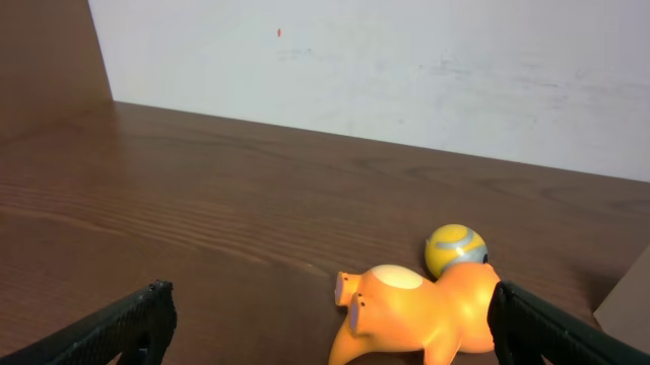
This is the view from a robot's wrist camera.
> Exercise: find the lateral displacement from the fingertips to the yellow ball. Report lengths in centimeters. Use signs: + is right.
11.9
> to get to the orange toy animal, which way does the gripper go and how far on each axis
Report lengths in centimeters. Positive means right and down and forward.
[5.7, 10.4, 8.8]
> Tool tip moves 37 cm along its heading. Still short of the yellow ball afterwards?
no
